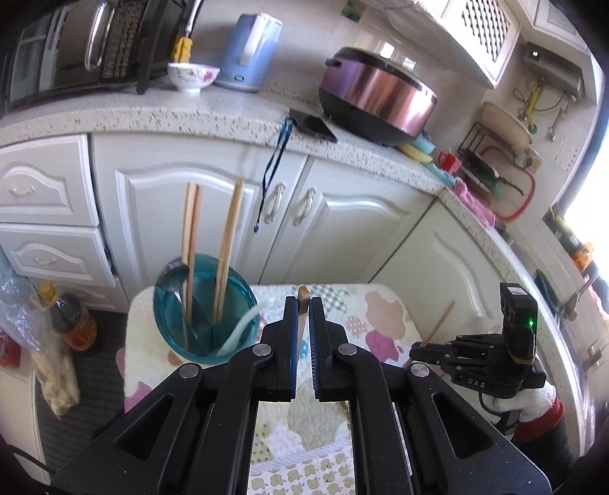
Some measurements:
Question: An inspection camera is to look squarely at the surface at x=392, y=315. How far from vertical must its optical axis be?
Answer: About 0 degrees

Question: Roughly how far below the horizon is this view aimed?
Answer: About 39 degrees

